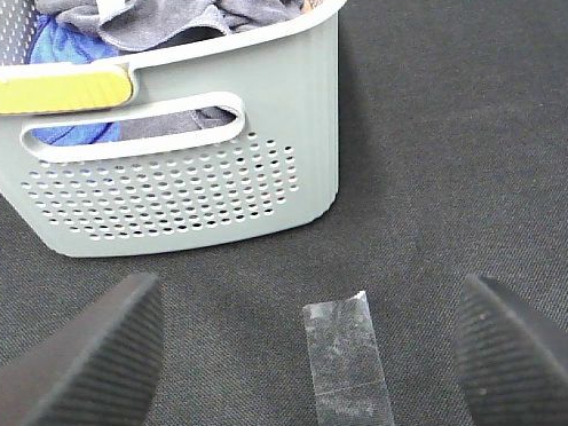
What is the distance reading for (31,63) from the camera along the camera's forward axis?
0.482 m

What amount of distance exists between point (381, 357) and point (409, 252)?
0.081 metres

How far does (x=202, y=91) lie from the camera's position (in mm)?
287

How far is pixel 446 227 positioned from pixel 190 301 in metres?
0.192

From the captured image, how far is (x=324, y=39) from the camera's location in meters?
0.289

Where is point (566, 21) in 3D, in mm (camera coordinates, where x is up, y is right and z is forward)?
(191, 282, 543)

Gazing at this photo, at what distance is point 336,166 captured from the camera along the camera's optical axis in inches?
16.07

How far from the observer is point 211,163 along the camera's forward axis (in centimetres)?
34.1

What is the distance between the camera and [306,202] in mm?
403

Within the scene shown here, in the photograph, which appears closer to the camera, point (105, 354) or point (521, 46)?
point (105, 354)

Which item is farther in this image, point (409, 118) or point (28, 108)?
point (409, 118)

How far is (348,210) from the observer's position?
437 mm

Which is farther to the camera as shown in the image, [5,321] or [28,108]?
[5,321]

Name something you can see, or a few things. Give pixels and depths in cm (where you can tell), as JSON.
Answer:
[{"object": "grey perforated basket", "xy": [176, 181], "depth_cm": 35.1}, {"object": "clear tape strip", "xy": [347, 376]}, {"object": "yellow strip", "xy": [38, 93], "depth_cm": 26.7}]

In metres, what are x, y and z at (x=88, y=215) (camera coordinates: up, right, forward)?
(-0.001, -0.126, 0.376)

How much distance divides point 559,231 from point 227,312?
244 millimetres

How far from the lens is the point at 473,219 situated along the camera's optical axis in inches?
16.53

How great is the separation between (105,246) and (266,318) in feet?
0.407
